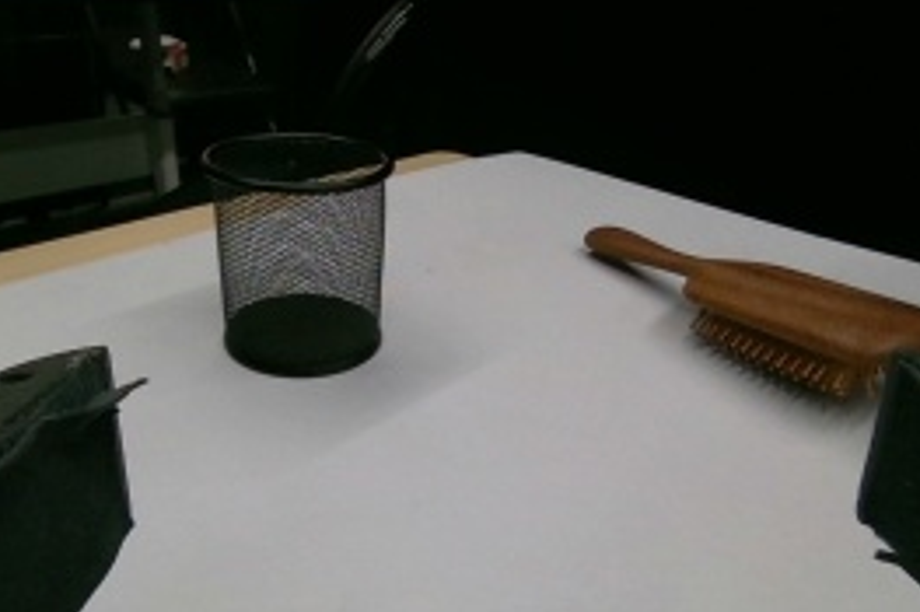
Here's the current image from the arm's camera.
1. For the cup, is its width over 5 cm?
yes
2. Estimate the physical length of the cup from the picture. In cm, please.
approx. 12.6 cm
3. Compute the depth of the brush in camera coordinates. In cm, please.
approx. 39.1 cm
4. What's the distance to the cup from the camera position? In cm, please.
approx. 34.4 cm
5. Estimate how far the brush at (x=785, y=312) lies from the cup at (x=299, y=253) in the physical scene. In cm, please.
approx. 24.7 cm
